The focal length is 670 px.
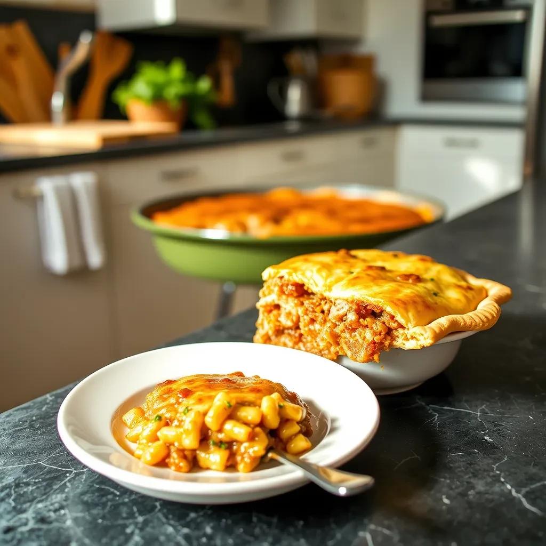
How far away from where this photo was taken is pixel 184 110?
3139 millimetres

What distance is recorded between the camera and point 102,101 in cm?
330

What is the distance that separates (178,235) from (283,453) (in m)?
0.87

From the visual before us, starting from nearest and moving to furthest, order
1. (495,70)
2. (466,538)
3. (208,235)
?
(466,538) < (208,235) < (495,70)

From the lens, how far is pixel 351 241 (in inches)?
50.1

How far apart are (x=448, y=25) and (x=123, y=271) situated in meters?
2.61

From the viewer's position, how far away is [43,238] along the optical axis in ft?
7.30

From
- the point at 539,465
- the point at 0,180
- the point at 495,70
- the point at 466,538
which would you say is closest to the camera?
the point at 466,538

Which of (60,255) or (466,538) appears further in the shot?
(60,255)

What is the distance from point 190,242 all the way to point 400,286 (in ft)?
2.38

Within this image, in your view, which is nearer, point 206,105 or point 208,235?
point 208,235

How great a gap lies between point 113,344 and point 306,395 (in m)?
2.03

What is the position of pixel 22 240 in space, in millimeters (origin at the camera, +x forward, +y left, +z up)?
(2166, 804, 105)

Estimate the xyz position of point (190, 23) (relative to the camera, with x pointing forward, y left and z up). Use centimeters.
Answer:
(319, 39, 118)

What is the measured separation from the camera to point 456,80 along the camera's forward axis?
161 inches

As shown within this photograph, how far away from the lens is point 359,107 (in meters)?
4.29

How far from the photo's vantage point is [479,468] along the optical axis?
21.8 inches

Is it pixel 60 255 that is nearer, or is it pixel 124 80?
pixel 60 255

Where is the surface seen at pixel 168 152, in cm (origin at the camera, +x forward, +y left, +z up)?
(261, 40, 46)

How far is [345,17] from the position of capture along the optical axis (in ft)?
13.8

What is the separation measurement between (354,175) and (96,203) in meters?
1.86

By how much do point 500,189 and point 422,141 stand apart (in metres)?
0.55

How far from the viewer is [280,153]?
323 cm
